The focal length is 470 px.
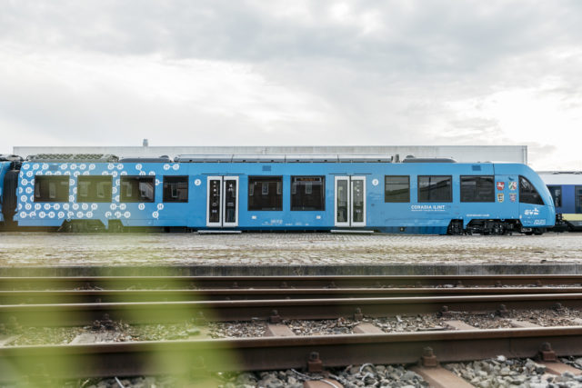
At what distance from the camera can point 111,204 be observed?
19.6 m

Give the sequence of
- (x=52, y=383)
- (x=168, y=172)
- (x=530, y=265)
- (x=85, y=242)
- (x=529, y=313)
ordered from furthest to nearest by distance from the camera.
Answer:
1. (x=168, y=172)
2. (x=85, y=242)
3. (x=530, y=265)
4. (x=529, y=313)
5. (x=52, y=383)

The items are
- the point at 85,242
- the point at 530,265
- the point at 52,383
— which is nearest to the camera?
the point at 52,383

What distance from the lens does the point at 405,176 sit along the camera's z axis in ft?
65.1

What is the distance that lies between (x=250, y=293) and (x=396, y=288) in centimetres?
228

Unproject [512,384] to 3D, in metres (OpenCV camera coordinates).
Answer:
(1.73, 1.49, 3.63)

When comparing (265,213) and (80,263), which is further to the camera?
(265,213)

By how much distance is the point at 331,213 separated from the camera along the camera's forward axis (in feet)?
65.1

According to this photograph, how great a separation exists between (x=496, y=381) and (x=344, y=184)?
53.6 feet

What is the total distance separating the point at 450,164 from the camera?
781 inches

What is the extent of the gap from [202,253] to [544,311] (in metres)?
8.24

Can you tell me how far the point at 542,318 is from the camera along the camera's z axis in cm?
579

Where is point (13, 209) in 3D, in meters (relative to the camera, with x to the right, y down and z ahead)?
(-11.91, 0.66, 19.94)

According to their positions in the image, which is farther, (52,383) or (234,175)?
(234,175)

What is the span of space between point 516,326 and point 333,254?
21.7 feet

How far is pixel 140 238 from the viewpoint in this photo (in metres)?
17.9

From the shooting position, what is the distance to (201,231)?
799 inches

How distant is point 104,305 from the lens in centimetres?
536

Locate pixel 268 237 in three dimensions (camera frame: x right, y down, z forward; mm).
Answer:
(-885, 1733, 18469)

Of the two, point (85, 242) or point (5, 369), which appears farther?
point (85, 242)

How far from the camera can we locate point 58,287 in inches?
299

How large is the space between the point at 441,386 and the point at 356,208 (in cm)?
1648

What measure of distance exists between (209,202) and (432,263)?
1223cm
